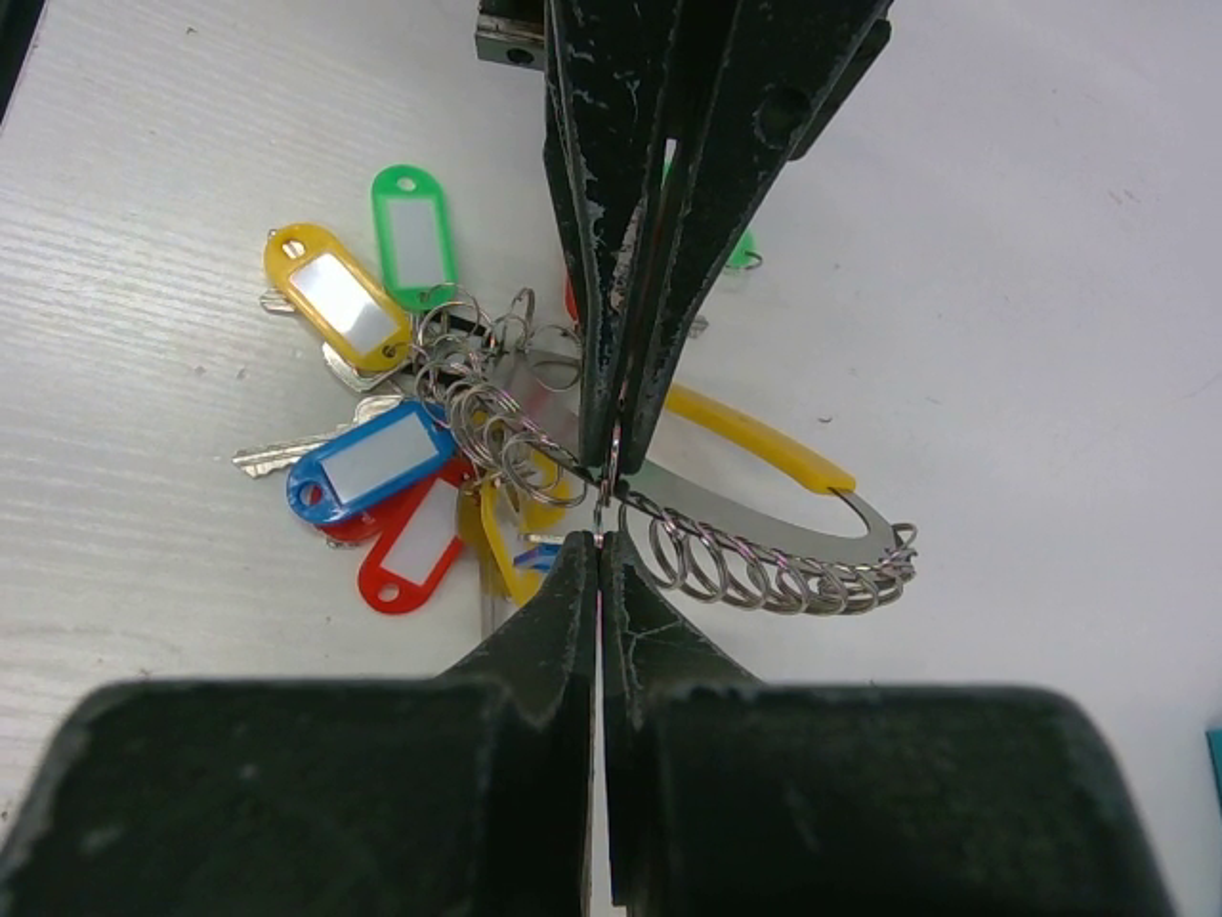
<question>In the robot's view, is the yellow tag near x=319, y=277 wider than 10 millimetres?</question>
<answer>yes</answer>
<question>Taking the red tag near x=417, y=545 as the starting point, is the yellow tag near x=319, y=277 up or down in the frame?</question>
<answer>up</answer>
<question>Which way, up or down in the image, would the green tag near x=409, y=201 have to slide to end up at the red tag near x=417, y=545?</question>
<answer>down</answer>
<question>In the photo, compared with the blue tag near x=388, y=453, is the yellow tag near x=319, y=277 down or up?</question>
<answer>up</answer>
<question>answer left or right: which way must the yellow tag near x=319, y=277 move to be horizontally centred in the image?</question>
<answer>right</answer>
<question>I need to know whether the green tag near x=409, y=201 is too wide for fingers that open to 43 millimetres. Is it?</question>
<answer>no</answer>
